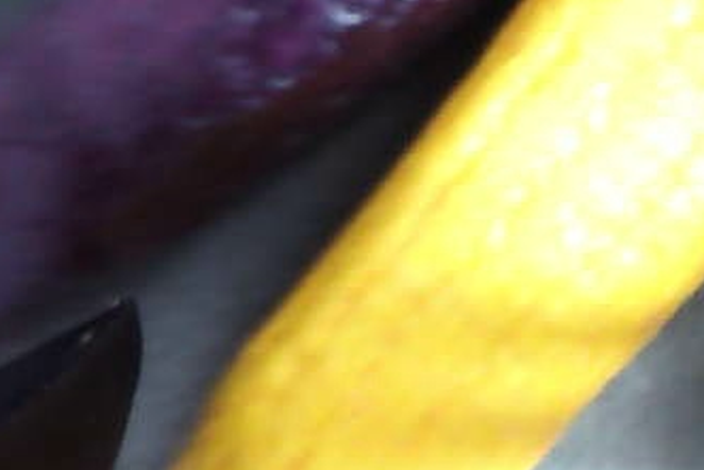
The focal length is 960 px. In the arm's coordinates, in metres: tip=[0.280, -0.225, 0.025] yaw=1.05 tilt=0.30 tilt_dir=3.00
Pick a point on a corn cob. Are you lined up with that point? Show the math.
Corn cob: at (539, 286)
Going straight down, the gripper lands at: (468, 330)
Offset right in the picture: about 0.011 m
Offset up in the picture: about 0.012 m
Picture right, in the arm's axes = (cos(yaw), sin(yaw)) = (cos(1.05), sin(1.05)) = (0.498, 0.867)
Picture up, in the arm's axes = (-sin(yaw), cos(yaw)) = (-0.867, 0.498)
Move = offset right * picture right + offset up * picture up = 0.011 * (0.498, 0.867) + 0.012 * (-0.867, 0.498) = (-0.005, 0.016) m
Goal = tip + move = (0.280, -0.225) + (-0.005, 0.016) = (0.275, -0.209) m
Distance to move = sqrt((-0.005)^2 + 0.016^2) = 0.017 m
Lined up (within 0.02 m)? 0.017 < 0.02, so yes
